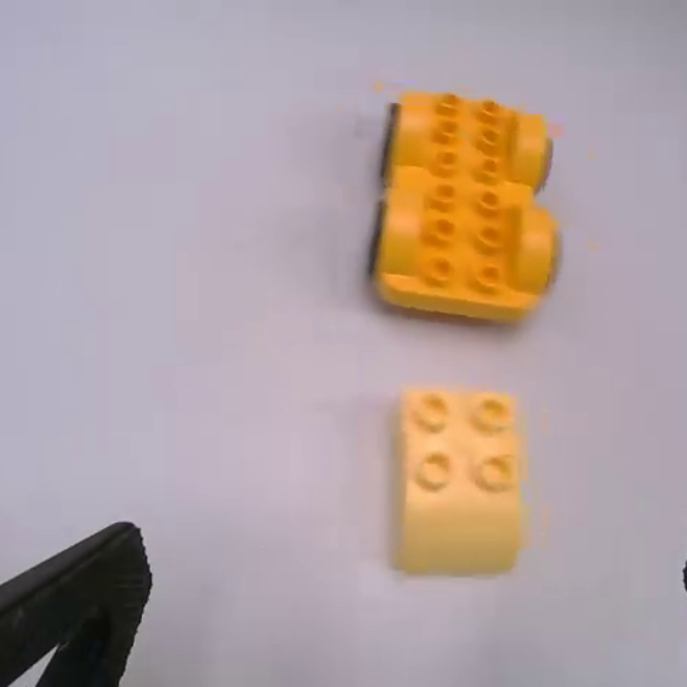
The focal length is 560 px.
1. The pale yellow studded block — left of the gripper or not?
(a) Yes
(b) No
(b) No
2. Along the direction of approach, how far does the pale yellow studded block lie ahead of the tips?
(a) 27 mm
(b) 71 mm
(c) 16 mm
(d) 43 mm
(d) 43 mm
